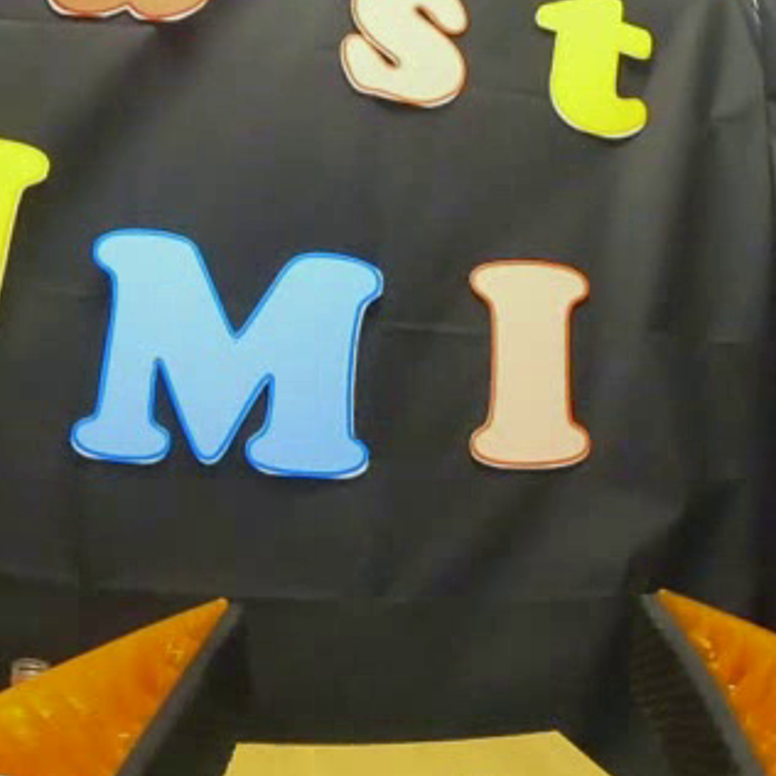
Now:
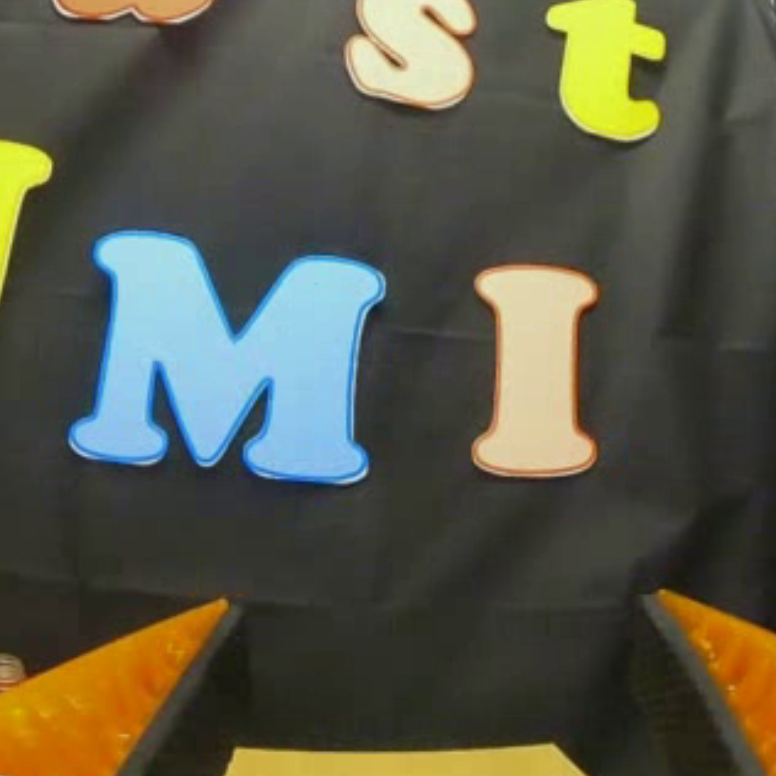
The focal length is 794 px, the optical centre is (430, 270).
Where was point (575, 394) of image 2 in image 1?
[569, 387]
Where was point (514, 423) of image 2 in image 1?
[510, 416]
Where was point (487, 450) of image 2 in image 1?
[484, 443]
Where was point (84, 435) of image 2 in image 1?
[85, 435]
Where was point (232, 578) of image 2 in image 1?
[234, 575]
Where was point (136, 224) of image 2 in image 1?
[134, 222]
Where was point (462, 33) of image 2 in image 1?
[454, 31]
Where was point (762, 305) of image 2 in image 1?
[748, 300]
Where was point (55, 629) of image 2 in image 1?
[56, 630]
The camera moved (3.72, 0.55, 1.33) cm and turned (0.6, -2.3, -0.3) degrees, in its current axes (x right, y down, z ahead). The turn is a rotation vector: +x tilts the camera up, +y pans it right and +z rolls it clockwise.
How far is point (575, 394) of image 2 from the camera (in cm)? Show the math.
Same point in image 1: (569, 387)
Lens distortion: too large to triangulate
Estimated depth ≈ 102.1 cm
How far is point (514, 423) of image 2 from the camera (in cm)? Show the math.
Same point in image 1: (510, 416)
Lens distortion: too large to triangulate
Estimated depth ≈ 98.0 cm
